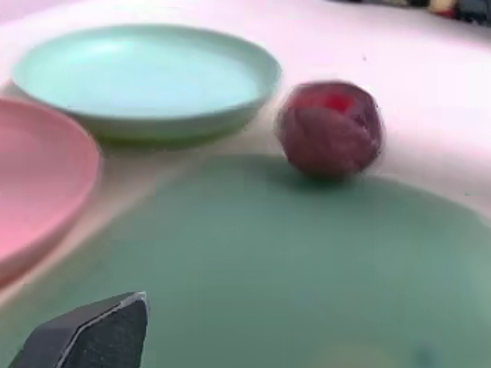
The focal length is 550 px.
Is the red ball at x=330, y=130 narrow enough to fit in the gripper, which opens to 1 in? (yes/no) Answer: No
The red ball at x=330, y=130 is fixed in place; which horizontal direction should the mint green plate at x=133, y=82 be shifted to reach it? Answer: right
